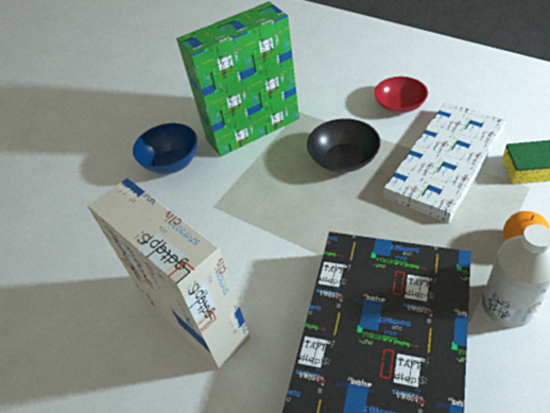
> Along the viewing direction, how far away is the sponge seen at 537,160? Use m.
approx. 0.769 m
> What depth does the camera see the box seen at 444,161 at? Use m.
approx. 0.807 m
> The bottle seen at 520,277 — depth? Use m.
approx. 0.566 m
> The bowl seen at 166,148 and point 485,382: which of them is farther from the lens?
the bowl seen at 166,148
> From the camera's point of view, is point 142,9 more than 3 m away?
no
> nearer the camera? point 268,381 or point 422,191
point 268,381
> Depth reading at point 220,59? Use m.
approx. 0.786 m
